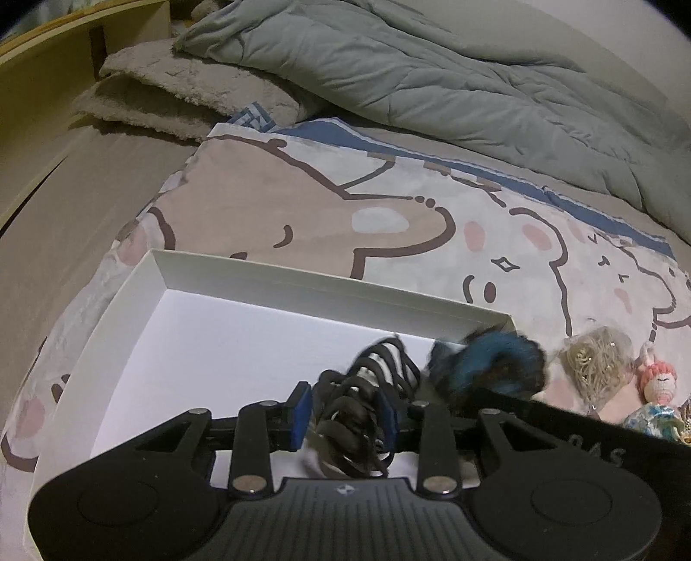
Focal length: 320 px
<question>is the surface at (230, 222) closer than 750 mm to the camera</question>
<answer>yes</answer>
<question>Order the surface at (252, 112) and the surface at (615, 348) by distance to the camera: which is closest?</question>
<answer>surface at (615, 348)</answer>
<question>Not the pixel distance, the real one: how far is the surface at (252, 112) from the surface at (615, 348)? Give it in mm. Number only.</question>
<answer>581</answer>
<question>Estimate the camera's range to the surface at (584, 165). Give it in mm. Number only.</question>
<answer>506</answer>
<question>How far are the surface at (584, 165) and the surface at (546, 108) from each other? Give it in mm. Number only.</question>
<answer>168</answer>
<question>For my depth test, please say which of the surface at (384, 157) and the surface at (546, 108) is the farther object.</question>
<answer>surface at (546, 108)</answer>
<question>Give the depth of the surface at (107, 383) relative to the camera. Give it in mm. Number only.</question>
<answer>202</answer>
